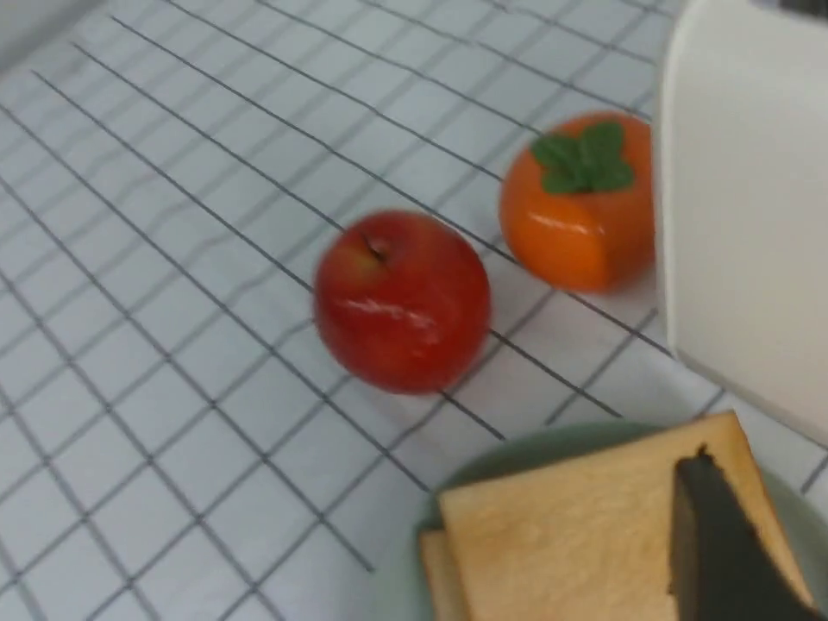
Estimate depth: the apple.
Its depth is about 335 mm.
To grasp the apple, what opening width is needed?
Looks like 83 mm.
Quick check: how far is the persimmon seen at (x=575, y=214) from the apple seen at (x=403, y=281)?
I get 83 mm.
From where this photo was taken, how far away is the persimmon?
That's 349 mm.
